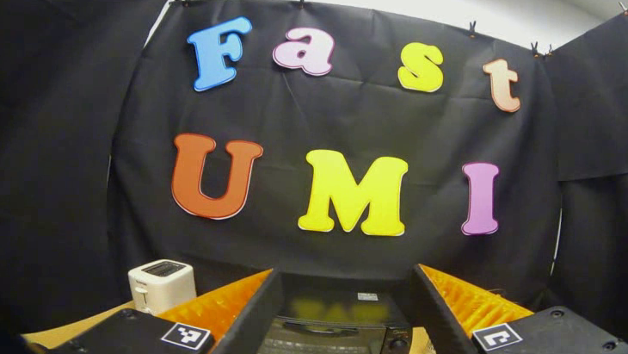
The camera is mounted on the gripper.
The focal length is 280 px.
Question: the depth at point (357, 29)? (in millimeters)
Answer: 937 millimeters

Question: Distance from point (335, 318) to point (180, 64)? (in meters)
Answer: 1.042 meters

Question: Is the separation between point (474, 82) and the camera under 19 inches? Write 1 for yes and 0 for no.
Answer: 0

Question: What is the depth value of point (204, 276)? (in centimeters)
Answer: 78.3 centimeters

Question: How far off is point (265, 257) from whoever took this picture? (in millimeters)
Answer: 789 millimeters

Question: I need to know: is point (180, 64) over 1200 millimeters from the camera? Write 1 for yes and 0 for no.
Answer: 0

